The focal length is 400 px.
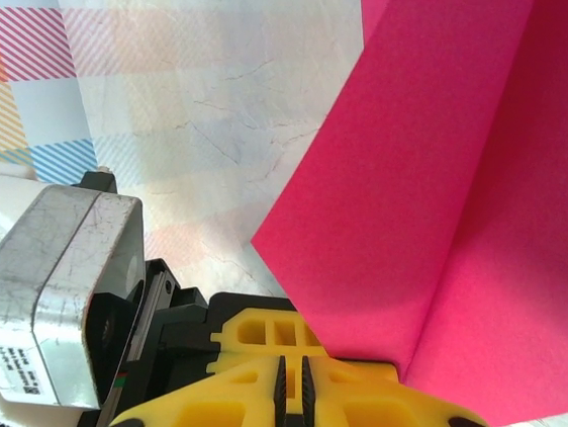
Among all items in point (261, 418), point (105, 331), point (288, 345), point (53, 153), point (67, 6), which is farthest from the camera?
point (53, 153)

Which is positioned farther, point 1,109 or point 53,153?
point 53,153

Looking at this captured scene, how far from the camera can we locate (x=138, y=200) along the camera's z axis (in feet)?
0.34

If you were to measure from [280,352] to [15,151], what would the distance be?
0.57 meters

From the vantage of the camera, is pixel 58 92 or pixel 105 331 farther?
pixel 58 92

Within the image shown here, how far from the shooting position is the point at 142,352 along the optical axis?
0.445 ft

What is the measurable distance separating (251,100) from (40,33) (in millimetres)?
499

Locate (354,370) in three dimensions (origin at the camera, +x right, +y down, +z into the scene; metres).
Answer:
(0.014, 0.032, 0.079)

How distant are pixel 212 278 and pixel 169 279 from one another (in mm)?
119

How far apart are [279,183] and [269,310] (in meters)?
0.06

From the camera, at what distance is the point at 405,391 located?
0.07m

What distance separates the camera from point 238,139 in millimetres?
204

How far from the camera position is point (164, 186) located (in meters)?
0.33

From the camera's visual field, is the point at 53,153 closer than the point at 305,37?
No

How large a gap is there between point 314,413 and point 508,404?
0.07 metres

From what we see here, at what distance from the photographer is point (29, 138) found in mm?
555

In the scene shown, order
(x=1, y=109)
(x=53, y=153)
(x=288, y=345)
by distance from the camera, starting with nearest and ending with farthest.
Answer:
(x=288, y=345)
(x=1, y=109)
(x=53, y=153)

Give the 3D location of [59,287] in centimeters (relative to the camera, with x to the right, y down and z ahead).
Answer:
(-4.5, 1.5, 7.8)

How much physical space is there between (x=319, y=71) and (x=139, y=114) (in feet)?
0.77

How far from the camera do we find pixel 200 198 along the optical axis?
26.8 cm

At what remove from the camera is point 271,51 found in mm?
162

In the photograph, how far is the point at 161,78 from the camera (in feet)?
0.89

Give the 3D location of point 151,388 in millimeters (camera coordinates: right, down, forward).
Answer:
(-43, 56, 126)
